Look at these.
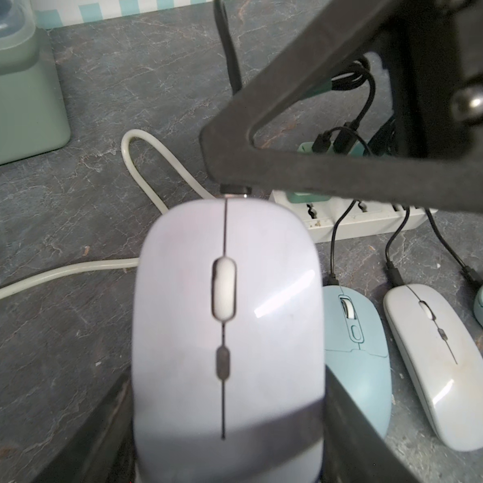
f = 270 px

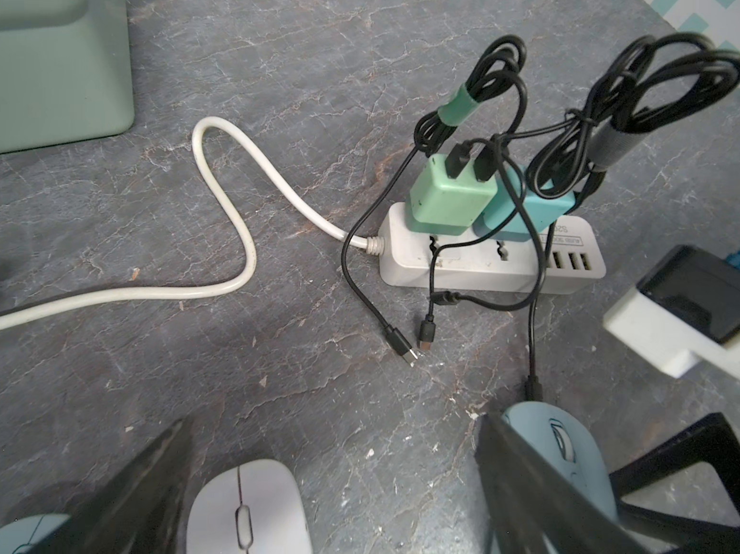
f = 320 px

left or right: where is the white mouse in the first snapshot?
right
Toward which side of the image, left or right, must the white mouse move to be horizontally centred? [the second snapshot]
right
